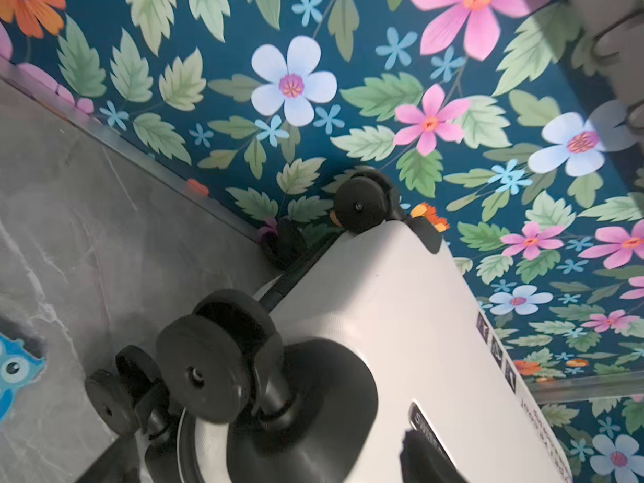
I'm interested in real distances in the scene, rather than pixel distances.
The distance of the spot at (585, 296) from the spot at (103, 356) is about 26 inches.
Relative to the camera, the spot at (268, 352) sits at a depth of 7 inches.
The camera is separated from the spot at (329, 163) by 17 inches.
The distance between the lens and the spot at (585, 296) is 23 inches.
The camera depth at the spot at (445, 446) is 10 inches.
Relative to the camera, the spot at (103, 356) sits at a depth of 12 inches.
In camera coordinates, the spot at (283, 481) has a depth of 7 inches.
